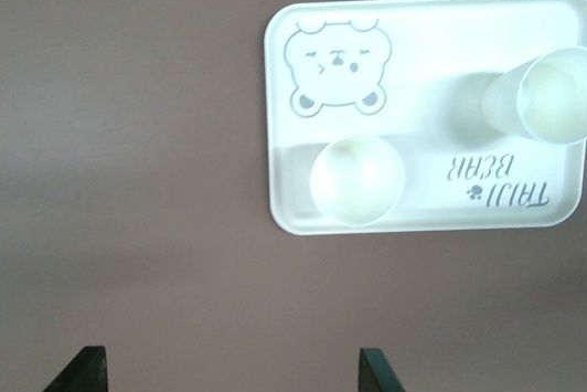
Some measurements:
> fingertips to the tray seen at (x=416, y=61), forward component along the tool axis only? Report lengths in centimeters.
About 26.4 cm.
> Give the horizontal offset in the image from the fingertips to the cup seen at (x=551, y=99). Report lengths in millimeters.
291 mm to the right.
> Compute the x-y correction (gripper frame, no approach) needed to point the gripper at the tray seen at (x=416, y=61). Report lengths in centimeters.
16.1 cm to the right, 18.2 cm up.
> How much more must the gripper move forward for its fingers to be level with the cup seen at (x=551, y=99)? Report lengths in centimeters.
About 25.9 cm.
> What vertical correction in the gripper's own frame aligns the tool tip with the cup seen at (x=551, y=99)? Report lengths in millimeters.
146 mm up.
